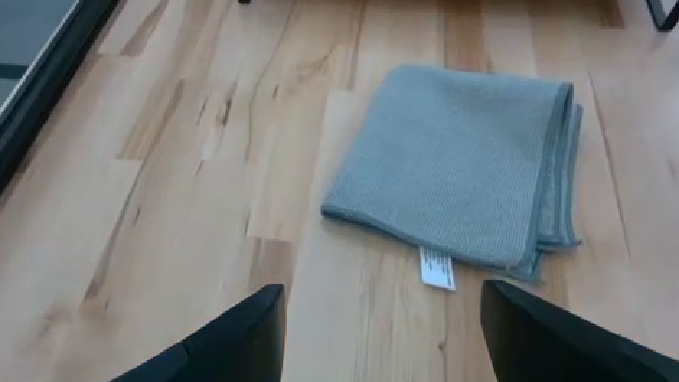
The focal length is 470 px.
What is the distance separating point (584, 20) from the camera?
1.478 ft

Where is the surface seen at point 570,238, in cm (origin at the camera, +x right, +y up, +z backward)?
(15.2, -3.2, -30.6)

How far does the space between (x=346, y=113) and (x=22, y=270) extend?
0.852ft

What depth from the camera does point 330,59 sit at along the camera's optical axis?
42.4 centimetres

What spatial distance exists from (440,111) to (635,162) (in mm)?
152

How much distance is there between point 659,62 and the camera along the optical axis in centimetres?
41.6

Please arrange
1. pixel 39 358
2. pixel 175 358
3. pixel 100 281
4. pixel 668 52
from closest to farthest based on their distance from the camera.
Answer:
pixel 175 358, pixel 39 358, pixel 100 281, pixel 668 52

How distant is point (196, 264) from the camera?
30.9cm

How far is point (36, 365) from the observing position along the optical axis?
0.271m

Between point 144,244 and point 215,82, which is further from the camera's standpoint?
point 215,82

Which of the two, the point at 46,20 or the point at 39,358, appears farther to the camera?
the point at 46,20

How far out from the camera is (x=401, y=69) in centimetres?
38.6

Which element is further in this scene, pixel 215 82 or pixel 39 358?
pixel 215 82

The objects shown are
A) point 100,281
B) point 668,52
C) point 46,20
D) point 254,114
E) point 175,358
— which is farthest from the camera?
point 46,20

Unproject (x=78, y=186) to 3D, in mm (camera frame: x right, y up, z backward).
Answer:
(-195, 3, -346)

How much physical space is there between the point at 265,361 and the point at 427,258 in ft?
0.754

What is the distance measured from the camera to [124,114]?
0.388m

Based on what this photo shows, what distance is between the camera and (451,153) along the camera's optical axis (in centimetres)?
33.9

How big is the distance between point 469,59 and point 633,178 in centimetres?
16.6

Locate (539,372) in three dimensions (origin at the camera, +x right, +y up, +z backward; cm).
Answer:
(3.5, -3.1, -7.9)

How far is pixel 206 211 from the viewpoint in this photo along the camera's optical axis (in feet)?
1.090

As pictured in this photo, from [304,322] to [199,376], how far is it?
0.753 ft

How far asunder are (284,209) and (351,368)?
12.0 cm
